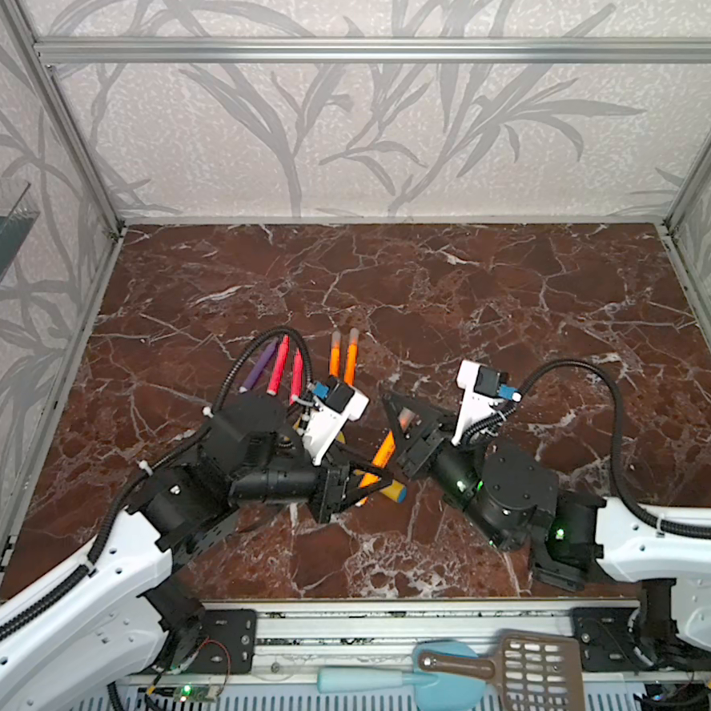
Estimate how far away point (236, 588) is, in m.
0.799
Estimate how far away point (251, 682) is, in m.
0.729
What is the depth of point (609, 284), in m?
1.146
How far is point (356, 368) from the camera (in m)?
1.014
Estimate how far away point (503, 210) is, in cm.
127.5
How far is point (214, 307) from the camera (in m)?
1.099
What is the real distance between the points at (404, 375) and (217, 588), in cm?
42.2
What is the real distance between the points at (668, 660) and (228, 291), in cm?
85.9
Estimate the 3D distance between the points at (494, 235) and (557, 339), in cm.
26.8
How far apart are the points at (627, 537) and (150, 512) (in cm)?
43.8
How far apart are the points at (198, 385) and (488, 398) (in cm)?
55.4
